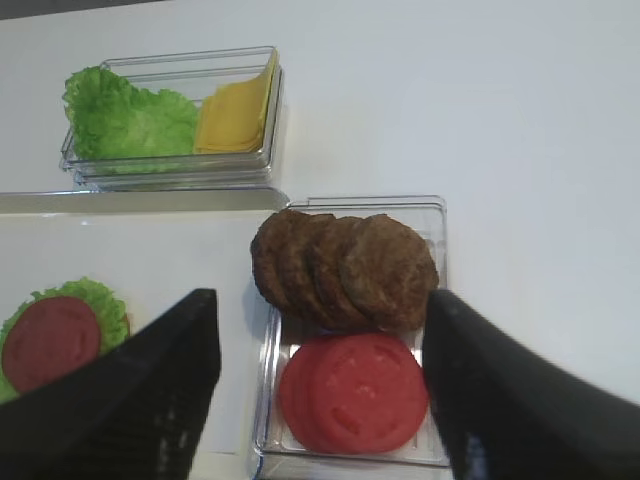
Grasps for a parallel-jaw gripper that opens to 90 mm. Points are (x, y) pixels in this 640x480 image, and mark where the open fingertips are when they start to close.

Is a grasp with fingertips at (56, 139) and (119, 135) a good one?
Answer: Yes

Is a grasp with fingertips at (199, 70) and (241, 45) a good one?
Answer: No

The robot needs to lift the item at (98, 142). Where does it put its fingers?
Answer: [[181, 195], [192, 145]]

